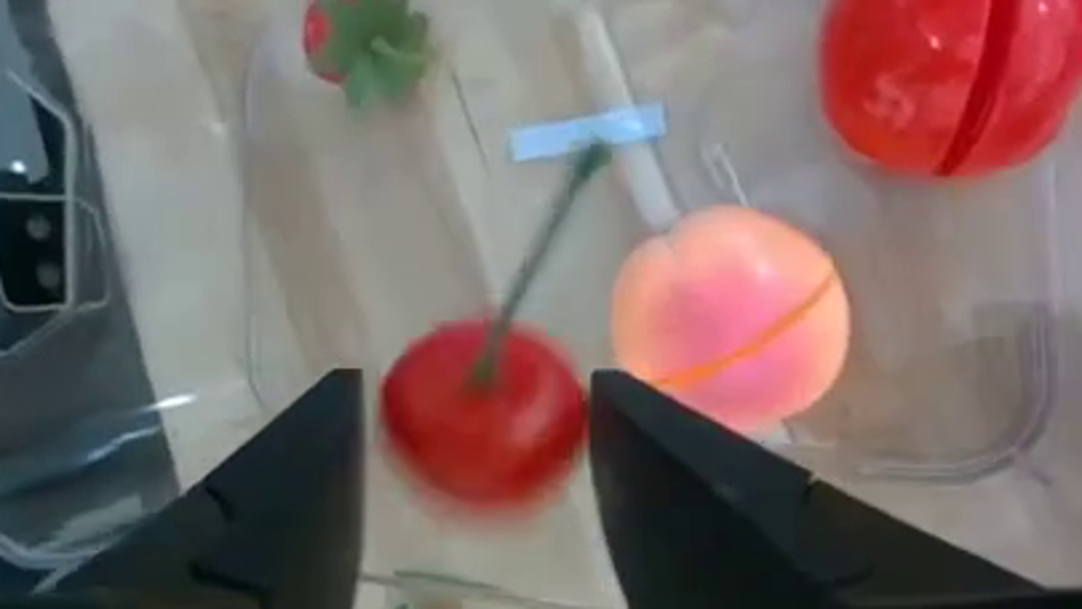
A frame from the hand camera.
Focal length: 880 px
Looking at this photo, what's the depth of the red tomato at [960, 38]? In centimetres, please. From the viewpoint of this photo, the red tomato at [960, 38] is 16.1 cm away.
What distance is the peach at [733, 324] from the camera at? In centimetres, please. From the viewpoint of this photo, the peach at [733, 324] is 18.8 cm away.
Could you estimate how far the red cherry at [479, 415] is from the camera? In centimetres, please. Along the camera's viewing axis, the red cherry at [479, 415] is 9.8 cm out.
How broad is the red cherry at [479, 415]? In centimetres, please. The estimated width of the red cherry at [479, 415] is 2.3 cm.
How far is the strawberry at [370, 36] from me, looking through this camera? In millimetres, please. From where the picture was taken, the strawberry at [370, 36] is about 257 mm away.
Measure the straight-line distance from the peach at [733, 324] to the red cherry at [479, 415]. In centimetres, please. The distance from the peach at [733, 324] to the red cherry at [479, 415] is 10.9 cm.
